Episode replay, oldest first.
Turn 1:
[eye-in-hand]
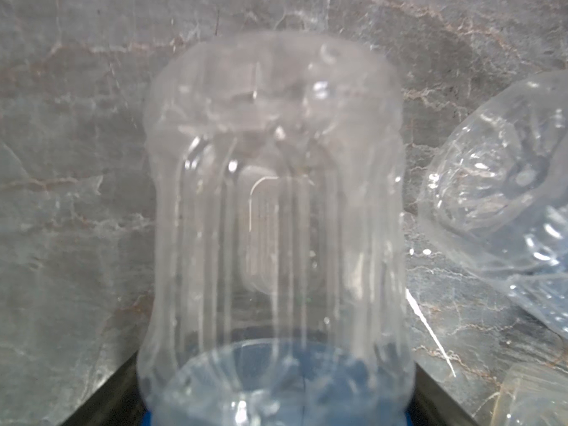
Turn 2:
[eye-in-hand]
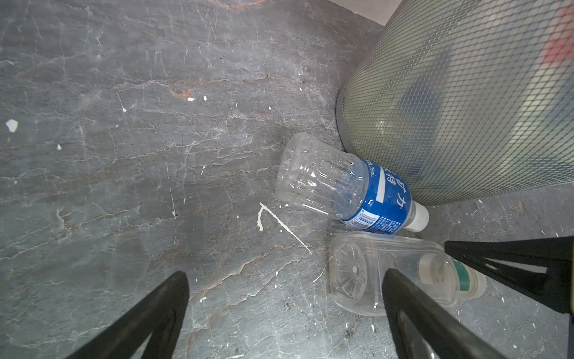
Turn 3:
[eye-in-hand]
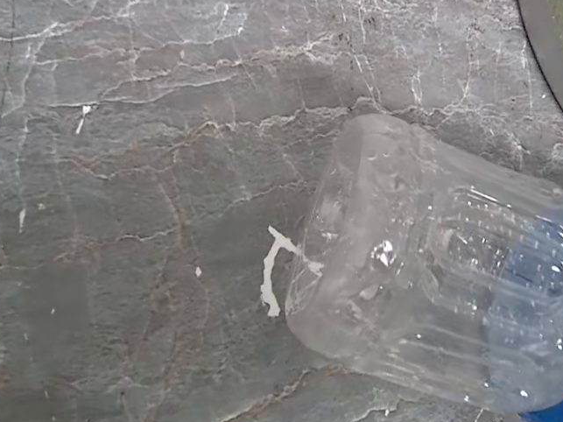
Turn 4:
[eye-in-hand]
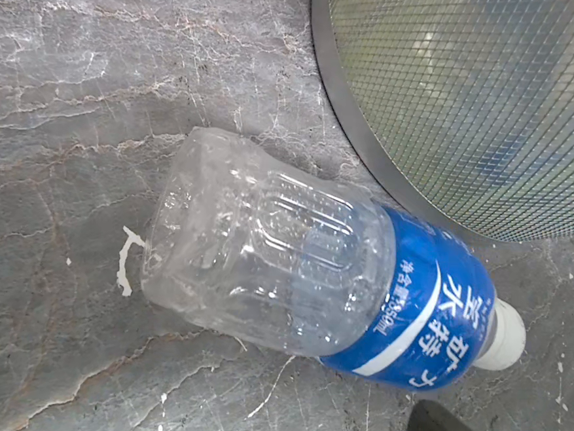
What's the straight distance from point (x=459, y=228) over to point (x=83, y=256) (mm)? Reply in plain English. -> Taking depth into account, point (x=459, y=228) and point (x=83, y=256) are 198 mm apart.
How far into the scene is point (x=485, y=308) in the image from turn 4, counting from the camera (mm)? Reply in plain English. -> From where the picture was taken, point (x=485, y=308) in the image from turn 4 is about 177 mm away.
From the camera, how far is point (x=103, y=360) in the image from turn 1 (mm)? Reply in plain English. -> The estimated depth of point (x=103, y=360) in the image from turn 1 from the camera is 93 mm.
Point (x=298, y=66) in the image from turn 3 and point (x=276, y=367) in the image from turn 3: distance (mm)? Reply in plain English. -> In the real scene, point (x=298, y=66) in the image from turn 3 and point (x=276, y=367) in the image from turn 3 are separated by 92 mm, point to point.
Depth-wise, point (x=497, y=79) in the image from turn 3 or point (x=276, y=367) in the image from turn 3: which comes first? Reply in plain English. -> Between point (x=497, y=79) in the image from turn 3 and point (x=276, y=367) in the image from turn 3, the one more in the foreground is point (x=276, y=367) in the image from turn 3.
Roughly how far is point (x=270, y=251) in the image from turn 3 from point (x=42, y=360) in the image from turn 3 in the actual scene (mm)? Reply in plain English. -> Measured in 3D, the distance from point (x=270, y=251) in the image from turn 3 to point (x=42, y=360) in the image from turn 3 is 66 mm.
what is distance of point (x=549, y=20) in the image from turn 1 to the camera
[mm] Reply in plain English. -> The picture puts point (x=549, y=20) in the image from turn 1 at a depth of 141 mm.
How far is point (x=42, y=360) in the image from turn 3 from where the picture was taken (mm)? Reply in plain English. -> The picture puts point (x=42, y=360) in the image from turn 3 at a depth of 162 mm.
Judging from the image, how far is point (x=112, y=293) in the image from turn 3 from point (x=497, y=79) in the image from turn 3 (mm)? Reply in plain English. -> In the real scene, point (x=112, y=293) in the image from turn 3 and point (x=497, y=79) in the image from turn 3 are separated by 158 mm, point to point.
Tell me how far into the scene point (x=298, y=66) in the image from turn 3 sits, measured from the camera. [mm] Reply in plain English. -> The range from the camera to point (x=298, y=66) in the image from turn 3 is 200 mm.
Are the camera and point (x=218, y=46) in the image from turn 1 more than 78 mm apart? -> yes
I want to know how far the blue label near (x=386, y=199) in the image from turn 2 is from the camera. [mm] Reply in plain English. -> The distance between the lens and the blue label near (x=386, y=199) in the image from turn 2 is 175 mm.
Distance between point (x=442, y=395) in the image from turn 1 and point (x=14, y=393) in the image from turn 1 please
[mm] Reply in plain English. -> The straight-line distance between point (x=442, y=395) in the image from turn 1 and point (x=14, y=393) in the image from turn 1 is 125 mm.
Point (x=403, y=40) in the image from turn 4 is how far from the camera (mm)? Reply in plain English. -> Point (x=403, y=40) in the image from turn 4 sits 203 mm from the camera.
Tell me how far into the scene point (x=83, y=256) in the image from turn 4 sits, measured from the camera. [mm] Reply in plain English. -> The distance between the lens and point (x=83, y=256) in the image from turn 4 is 157 mm.
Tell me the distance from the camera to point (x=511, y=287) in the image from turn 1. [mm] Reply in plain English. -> The camera is separated from point (x=511, y=287) in the image from turn 1 by 132 mm.
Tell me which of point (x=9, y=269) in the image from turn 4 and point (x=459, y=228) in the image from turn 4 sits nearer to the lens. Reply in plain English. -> Between point (x=9, y=269) in the image from turn 4 and point (x=459, y=228) in the image from turn 4, the one more in the foreground is point (x=9, y=269) in the image from turn 4.
